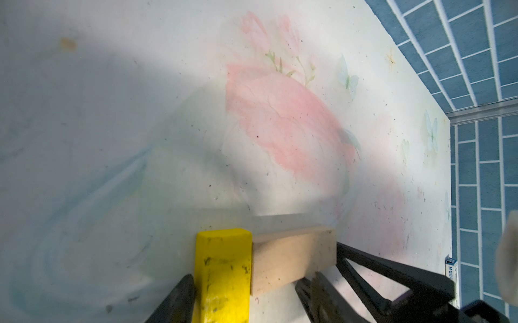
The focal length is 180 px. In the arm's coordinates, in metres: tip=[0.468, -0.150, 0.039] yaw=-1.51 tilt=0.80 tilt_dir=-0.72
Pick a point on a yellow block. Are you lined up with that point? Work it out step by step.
Yellow block: at (224, 247)
Where the gripper would land if lowered vertically: (244, 270)
Error right in the picture ≈ -0.012 m
Error up in the picture ≈ 0.014 m
Picture right, in the arm's axes = (cos(yaw), sin(yaw)) = (cos(-1.51), sin(-1.51)) = (0.061, -0.998)
Picture up, in the arm's axes = (-sin(yaw), cos(yaw)) = (0.998, 0.061)
Move = error right × picture right + error up × picture up = -0.012 × (0.061, -0.998) + 0.014 × (0.998, 0.061) = (0.013, 0.013) m
New position = tip + move = (0.468, -0.150) + (0.013, 0.013) = (0.481, -0.137) m
Length of the move = √(0.013² + 0.013²) = 0.018 m
Lined up (within 0.02 m)? 0.018 < 0.02, so yes
